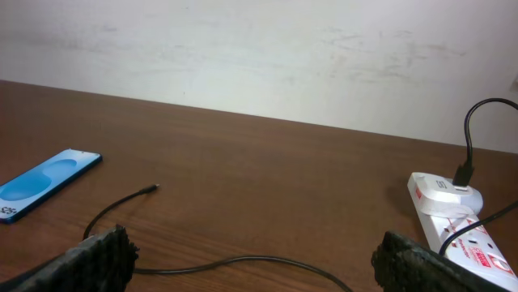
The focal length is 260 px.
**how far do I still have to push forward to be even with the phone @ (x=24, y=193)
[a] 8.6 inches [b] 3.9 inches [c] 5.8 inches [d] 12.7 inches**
a

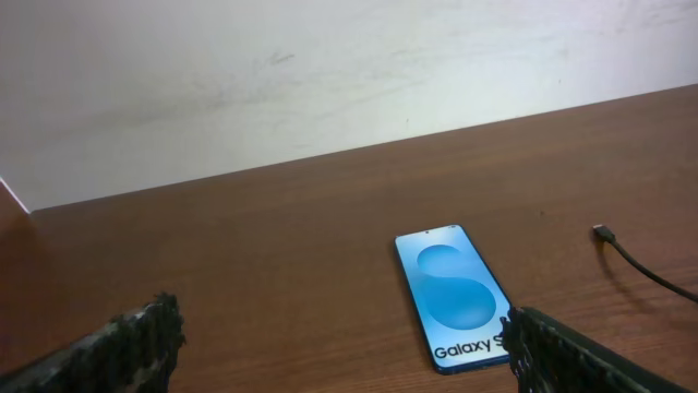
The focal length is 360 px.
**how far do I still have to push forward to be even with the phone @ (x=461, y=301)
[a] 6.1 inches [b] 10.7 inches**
a

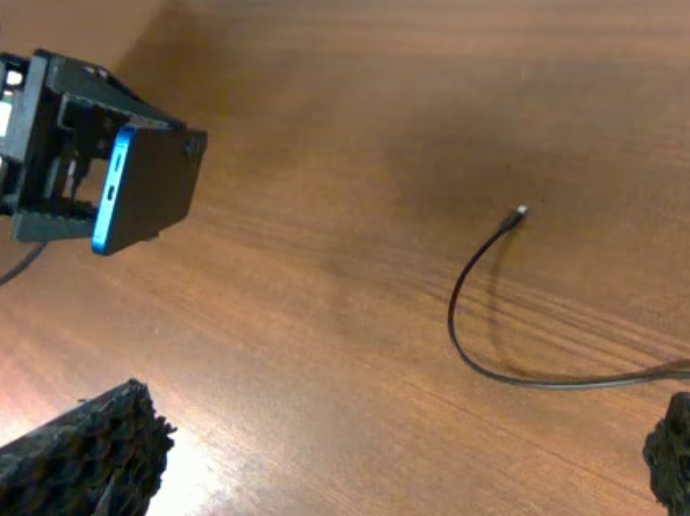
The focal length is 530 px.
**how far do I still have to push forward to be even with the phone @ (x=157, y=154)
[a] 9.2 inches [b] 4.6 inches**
a

